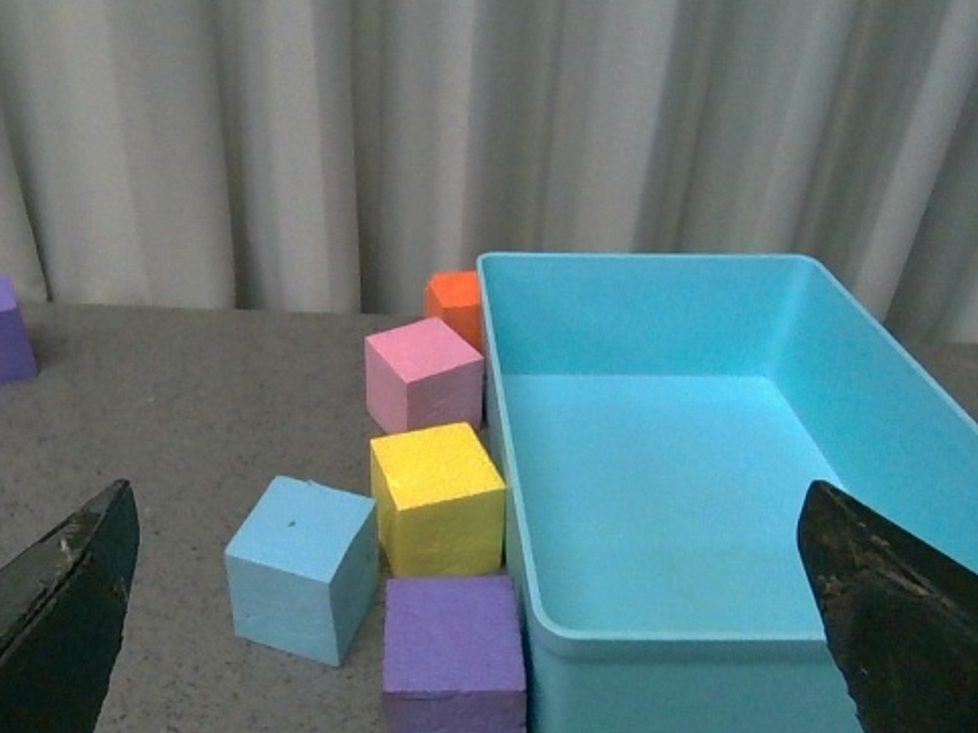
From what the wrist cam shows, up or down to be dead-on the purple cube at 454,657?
down
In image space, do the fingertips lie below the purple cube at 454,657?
no
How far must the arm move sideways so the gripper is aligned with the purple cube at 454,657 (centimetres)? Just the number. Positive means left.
-2.0
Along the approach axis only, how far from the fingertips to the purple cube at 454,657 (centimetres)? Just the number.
14.3
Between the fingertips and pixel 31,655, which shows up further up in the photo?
the fingertips
